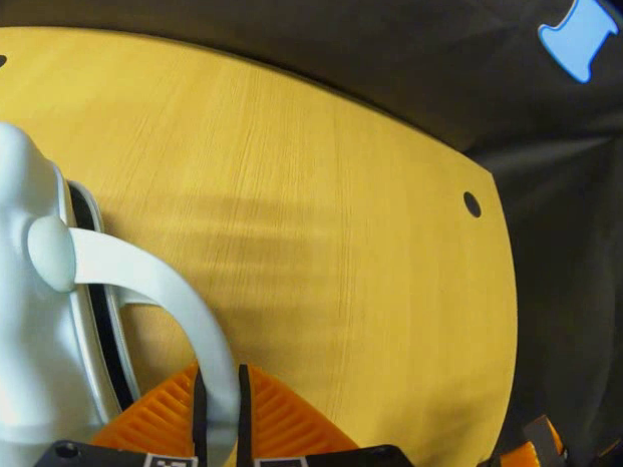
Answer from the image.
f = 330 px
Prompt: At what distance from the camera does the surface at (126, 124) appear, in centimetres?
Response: Roughly 28.4 cm.

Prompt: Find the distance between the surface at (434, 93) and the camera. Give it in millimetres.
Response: About 450 mm.

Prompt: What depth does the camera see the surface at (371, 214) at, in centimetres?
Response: About 39.6 cm.

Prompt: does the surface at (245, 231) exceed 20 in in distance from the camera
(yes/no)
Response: No

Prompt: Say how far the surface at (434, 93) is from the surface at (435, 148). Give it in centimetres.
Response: I'd say 12.7 cm.

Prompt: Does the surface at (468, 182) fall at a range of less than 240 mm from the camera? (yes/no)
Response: No

